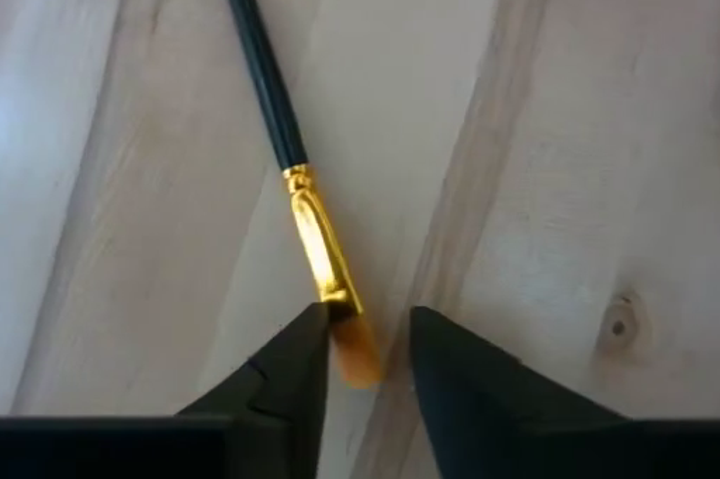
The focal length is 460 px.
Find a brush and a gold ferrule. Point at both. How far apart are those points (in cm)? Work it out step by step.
Brush: at (353, 332), depth ≈ 10.5 cm
Gold ferrule: at (338, 291), depth ≈ 10.4 cm
Gap across the image ≈ 1.0 cm
Depth gap = 10.5 - 10.4 = 0.1 cm
Straight-line distance = √(gap across the image² + depth gap²) = √(1.0² + 0.1²) = 1.0 cm
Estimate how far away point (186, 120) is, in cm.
11.7
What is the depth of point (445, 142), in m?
0.107
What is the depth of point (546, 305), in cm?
10.2
